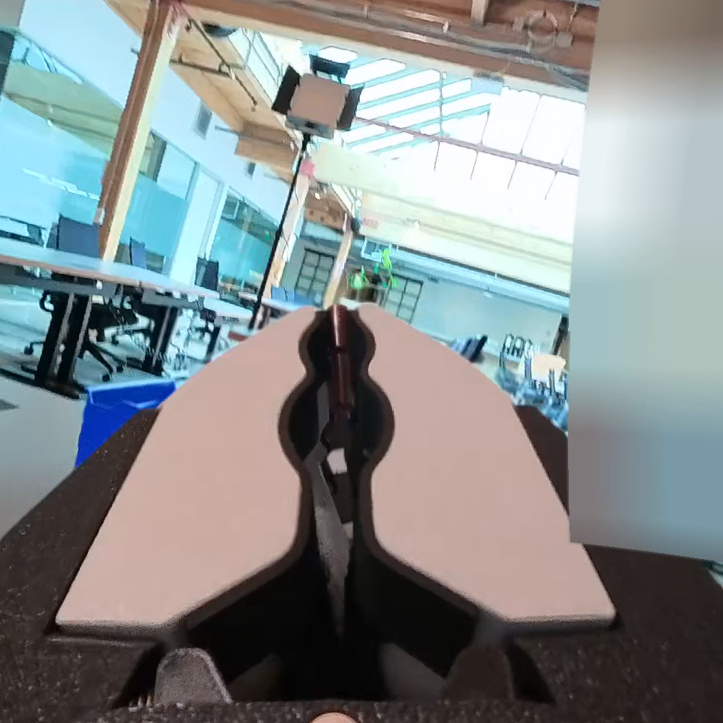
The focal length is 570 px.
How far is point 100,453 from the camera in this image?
8.6 centimetres

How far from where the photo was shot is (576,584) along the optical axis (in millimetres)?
69

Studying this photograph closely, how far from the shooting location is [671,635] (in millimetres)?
64

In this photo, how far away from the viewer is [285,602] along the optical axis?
2.83 inches

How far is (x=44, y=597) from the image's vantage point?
6.5cm

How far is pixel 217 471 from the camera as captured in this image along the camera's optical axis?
0.272 feet

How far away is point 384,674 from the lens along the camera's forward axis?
0.175 m

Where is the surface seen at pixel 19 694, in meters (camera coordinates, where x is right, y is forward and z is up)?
(-0.035, 0.057, -0.033)

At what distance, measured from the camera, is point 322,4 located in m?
3.902

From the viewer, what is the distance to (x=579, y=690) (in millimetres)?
59
